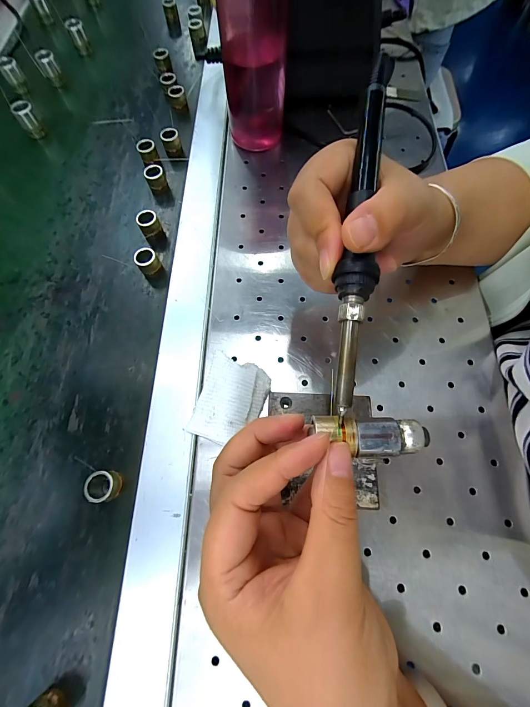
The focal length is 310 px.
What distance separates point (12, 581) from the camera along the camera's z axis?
0.22m

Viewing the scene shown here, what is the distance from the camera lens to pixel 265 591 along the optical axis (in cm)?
12.6

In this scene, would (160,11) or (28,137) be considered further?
(160,11)

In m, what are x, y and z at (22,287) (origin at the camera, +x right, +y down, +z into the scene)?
(-0.237, -0.064, 0.304)

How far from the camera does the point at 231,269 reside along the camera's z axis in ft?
0.97

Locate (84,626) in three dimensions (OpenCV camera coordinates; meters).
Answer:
(-0.119, 0.181, 0.206)

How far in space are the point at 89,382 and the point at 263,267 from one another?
0.608 feet

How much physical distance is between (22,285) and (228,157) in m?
0.25

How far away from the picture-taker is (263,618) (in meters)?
0.12

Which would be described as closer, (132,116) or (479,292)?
(479,292)

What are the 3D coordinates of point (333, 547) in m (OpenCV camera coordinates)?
(0.027, 0.076, 0.122)

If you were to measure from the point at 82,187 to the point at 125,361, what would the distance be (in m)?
0.23

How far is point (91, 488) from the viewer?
0.21 meters

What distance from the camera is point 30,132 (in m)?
0.39

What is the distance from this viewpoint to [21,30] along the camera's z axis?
1.699 ft

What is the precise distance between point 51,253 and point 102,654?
0.34 metres

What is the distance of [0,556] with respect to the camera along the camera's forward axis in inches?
8.74

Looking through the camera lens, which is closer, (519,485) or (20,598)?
(20,598)

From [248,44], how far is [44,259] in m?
0.28

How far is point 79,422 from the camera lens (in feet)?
0.83

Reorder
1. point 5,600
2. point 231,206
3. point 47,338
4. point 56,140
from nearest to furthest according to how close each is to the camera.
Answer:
point 5,600, point 47,338, point 231,206, point 56,140

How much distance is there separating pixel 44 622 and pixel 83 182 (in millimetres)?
408

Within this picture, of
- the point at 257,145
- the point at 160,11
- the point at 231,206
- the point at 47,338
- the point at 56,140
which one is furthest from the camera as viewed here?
the point at 160,11
